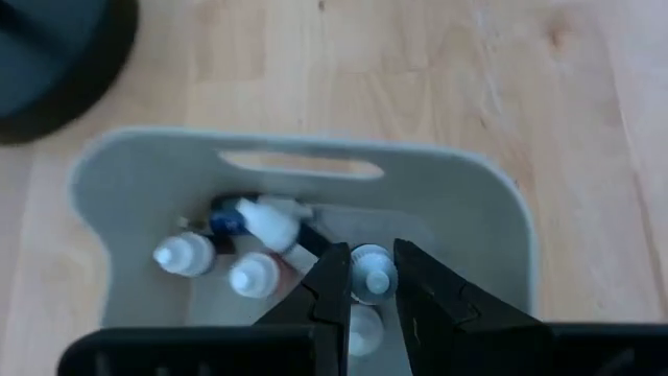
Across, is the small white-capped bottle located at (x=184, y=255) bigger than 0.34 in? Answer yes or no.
yes
